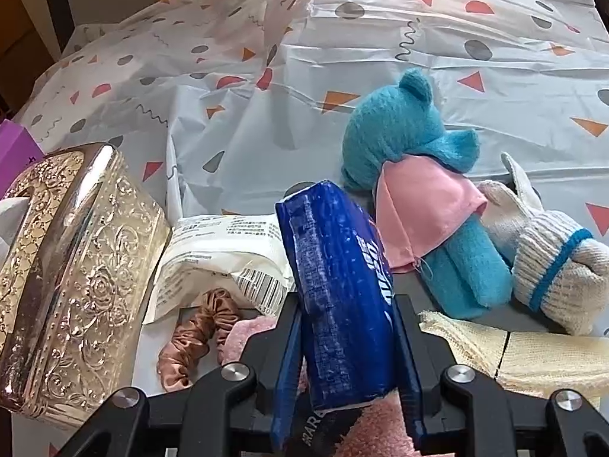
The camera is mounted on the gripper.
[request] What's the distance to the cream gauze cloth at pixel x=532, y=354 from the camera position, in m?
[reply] It's roughly 0.146 meters from the lens.
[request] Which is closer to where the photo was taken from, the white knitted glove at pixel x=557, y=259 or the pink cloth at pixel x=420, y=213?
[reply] The white knitted glove is nearer the lens.
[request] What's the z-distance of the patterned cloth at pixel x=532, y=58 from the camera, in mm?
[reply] It's 322 millimeters away.
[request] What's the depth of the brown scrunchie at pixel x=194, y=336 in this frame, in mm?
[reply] Looks like 190 millimeters.
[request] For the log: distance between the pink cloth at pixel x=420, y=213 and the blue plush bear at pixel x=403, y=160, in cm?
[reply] Estimated: 3.5 centimeters.
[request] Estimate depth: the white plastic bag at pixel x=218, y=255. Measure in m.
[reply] Around 0.194 meters.
